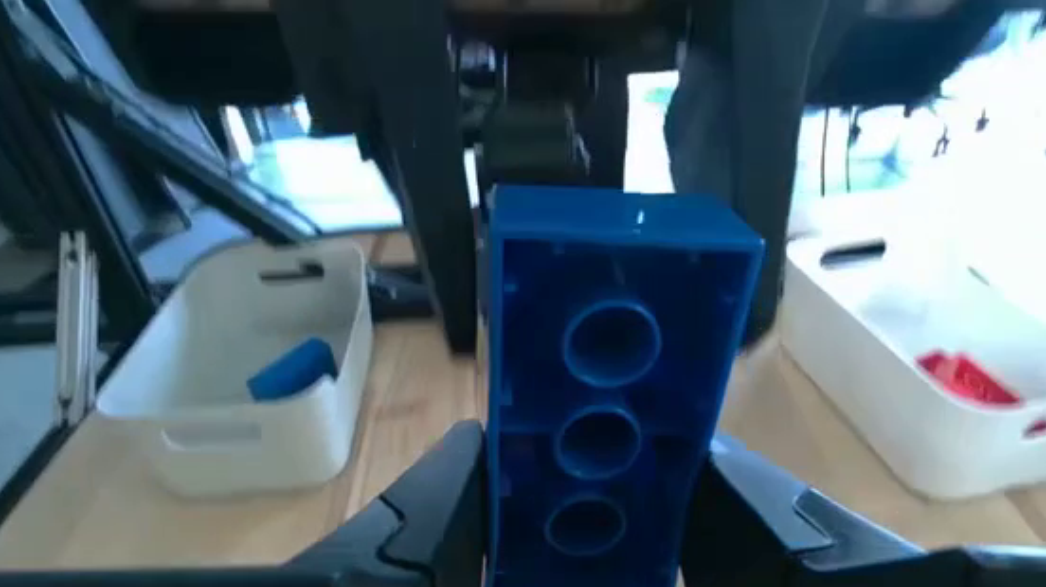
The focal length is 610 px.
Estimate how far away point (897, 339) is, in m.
0.474
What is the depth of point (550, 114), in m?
0.124
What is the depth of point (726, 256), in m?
0.074
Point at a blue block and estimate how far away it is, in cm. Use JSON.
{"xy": [624, 269], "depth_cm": 7.5}
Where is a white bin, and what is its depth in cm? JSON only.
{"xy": [228, 444], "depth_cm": 36.4}
